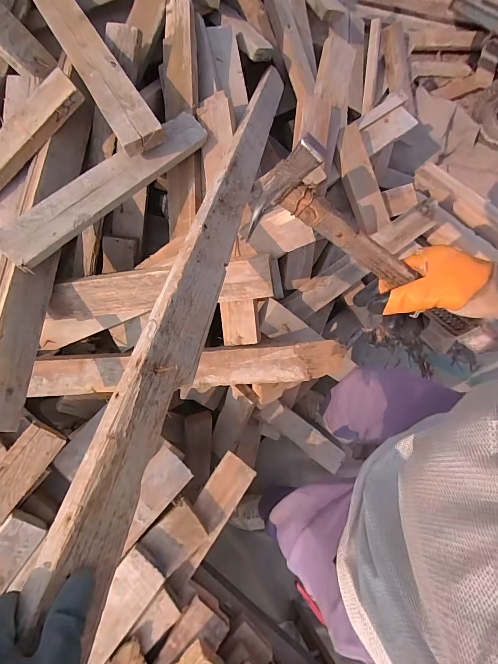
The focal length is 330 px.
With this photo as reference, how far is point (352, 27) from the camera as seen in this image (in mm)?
1274

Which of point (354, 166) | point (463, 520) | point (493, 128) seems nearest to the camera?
point (463, 520)

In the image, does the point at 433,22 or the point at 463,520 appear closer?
the point at 463,520

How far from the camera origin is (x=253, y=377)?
0.811 m

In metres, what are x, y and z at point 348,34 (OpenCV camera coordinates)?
(0.404, -1.244, 1.283)

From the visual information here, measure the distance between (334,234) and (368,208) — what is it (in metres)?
0.734

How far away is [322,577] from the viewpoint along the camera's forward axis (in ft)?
1.804

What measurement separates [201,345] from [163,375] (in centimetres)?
8.3

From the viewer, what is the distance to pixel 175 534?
2.388ft

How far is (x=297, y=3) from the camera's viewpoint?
0.981 metres

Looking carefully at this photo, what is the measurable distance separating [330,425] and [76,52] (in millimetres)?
1226

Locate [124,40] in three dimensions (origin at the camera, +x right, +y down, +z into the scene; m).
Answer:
(-0.268, -0.622, 0.615)

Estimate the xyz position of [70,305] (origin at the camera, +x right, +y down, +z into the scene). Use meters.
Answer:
(-0.393, -0.064, 0.687)

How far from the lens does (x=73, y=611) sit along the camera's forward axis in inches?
10.44

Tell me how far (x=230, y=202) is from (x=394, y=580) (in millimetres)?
581

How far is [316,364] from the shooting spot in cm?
83.1

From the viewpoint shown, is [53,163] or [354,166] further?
[354,166]

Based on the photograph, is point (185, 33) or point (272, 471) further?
point (272, 471)

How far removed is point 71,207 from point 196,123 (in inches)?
13.92

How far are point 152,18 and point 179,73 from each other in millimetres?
151

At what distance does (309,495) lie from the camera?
28.29 inches

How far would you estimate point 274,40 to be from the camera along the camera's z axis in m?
0.944

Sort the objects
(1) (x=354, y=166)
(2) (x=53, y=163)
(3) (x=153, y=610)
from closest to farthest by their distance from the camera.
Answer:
(2) (x=53, y=163)
(3) (x=153, y=610)
(1) (x=354, y=166)
